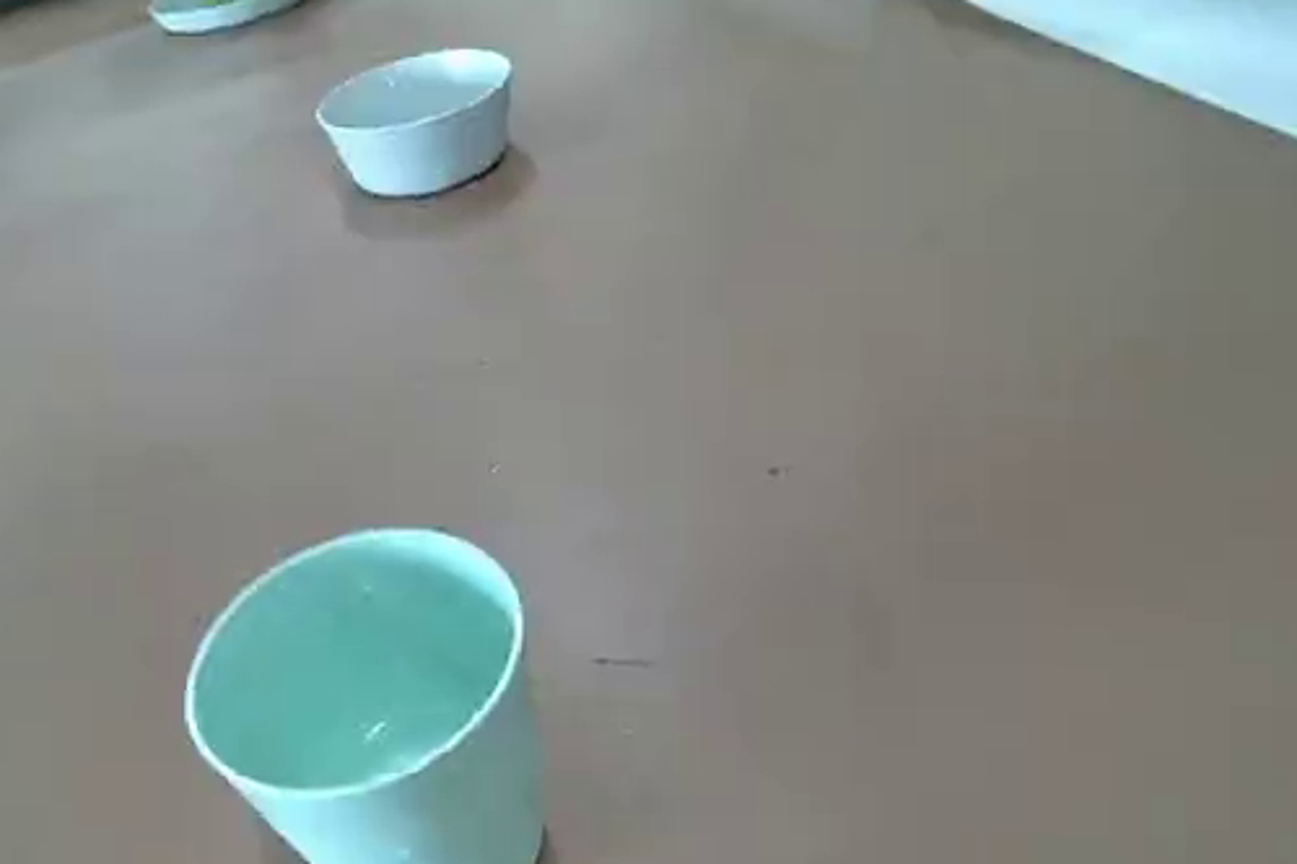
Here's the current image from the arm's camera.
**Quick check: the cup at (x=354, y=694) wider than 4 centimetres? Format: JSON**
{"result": true}

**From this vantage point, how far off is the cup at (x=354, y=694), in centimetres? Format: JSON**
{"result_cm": 27.6}

